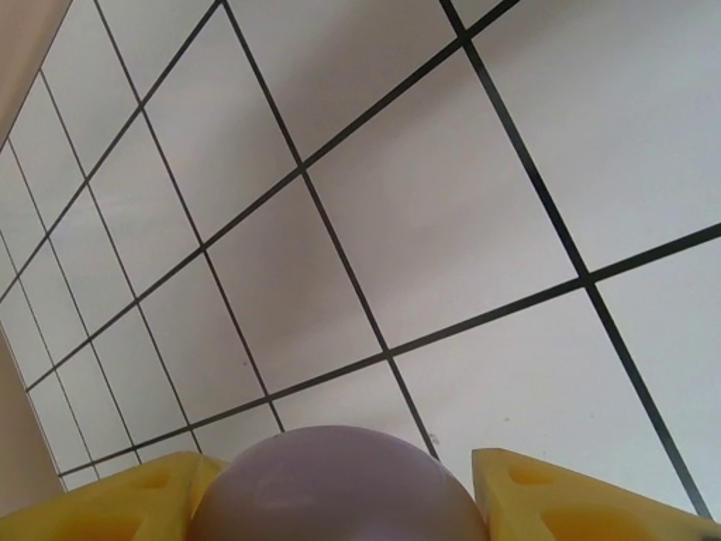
> Along the viewing direction, how far away is the lilac charging case near x=335, y=495, in millimetres?
77 millimeters
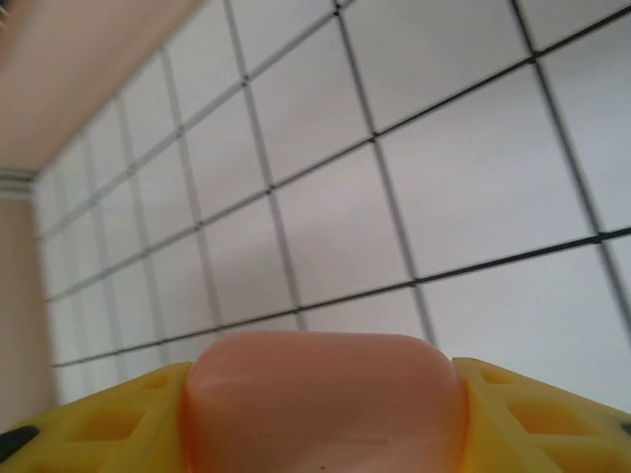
> Along the viewing direction, how far away is the case near x=320, y=404, in millimetres?
76 millimeters
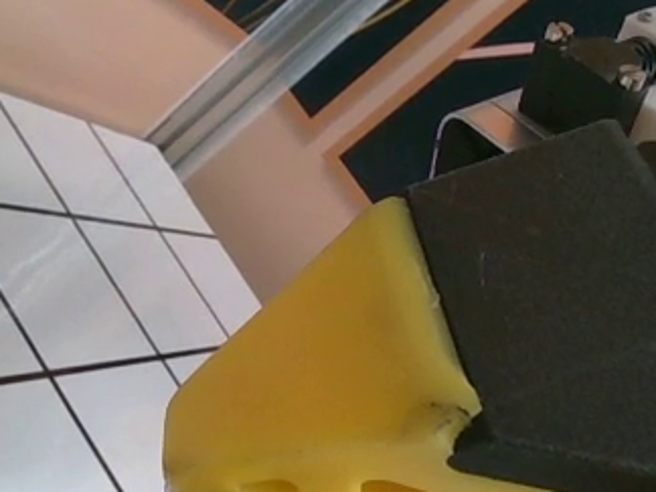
> Along the viewing direction, how far away is pixel x=622, y=197, in millimetres?
94 millimeters
